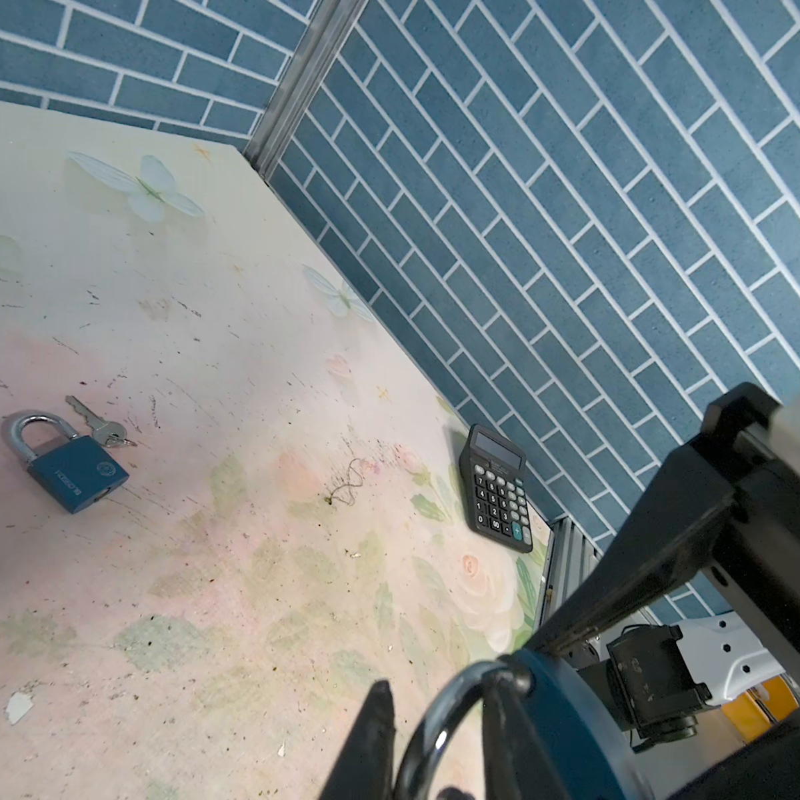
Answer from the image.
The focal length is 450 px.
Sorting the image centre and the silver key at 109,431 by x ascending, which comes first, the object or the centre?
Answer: the object
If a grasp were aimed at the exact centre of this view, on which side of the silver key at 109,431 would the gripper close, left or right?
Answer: right
